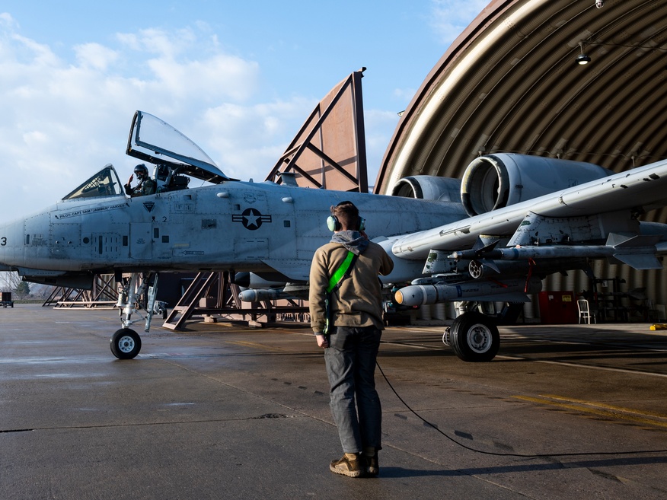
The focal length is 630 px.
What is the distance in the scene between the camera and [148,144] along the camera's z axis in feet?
38.5

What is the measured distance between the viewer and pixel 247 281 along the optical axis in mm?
14812

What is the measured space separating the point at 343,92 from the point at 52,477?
22.9 m

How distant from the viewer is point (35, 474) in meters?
3.87

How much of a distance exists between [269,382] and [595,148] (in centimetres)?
1911

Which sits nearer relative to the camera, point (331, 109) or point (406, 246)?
point (406, 246)

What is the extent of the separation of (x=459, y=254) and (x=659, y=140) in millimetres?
17620

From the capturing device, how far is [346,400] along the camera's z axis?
4.09 metres

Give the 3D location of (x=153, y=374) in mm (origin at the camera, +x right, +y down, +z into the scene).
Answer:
(-2521, 1738, 8886)

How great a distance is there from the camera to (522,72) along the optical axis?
20222 mm

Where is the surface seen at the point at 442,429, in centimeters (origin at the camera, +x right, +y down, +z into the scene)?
(87, 143, 504)

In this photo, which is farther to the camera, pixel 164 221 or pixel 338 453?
pixel 164 221

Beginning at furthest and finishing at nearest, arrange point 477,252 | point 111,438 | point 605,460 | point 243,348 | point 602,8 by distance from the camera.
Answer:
point 602,8 > point 243,348 > point 477,252 > point 111,438 > point 605,460

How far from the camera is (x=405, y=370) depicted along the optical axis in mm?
9055

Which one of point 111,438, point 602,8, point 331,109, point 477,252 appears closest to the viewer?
point 111,438

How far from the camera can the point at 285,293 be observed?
47.1 feet

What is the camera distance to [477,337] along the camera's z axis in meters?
10.1

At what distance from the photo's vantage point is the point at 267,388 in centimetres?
737

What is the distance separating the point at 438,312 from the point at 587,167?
14485 millimetres

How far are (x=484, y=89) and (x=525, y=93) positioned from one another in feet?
4.84

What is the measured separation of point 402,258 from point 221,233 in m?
3.44

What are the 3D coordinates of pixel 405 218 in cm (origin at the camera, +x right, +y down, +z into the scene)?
(154, -68, 1353)

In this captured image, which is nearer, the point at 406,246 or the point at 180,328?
the point at 406,246
